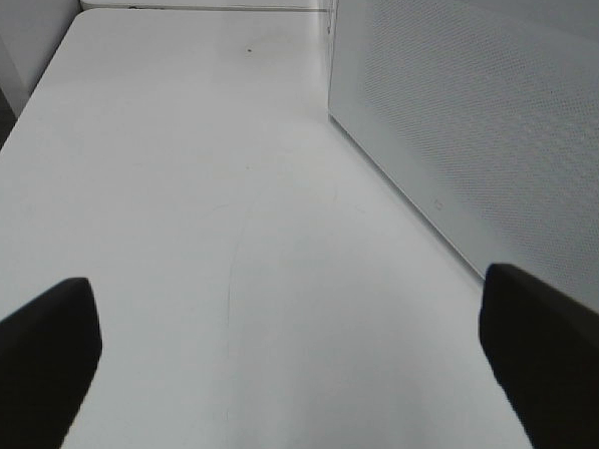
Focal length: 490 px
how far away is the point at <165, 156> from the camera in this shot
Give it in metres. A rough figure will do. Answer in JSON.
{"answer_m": 0.51}
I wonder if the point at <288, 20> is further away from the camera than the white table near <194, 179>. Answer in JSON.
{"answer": true}
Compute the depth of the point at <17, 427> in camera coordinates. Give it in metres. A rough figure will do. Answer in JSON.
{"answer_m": 0.09}
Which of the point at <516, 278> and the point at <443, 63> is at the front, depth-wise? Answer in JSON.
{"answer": "point at <516, 278>"}
